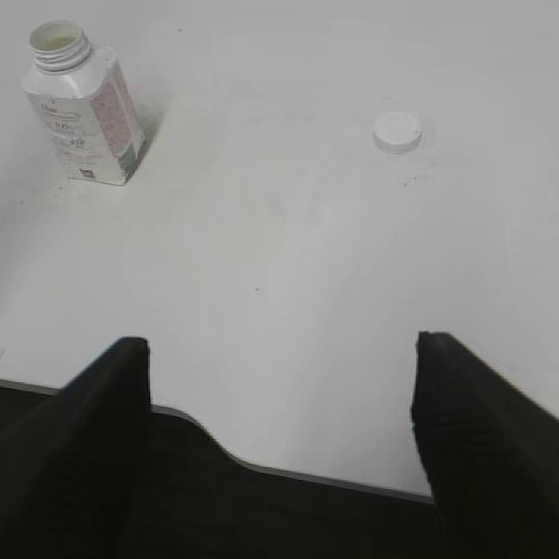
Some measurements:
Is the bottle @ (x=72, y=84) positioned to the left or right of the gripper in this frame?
left
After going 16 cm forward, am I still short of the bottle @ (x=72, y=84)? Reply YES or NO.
YES
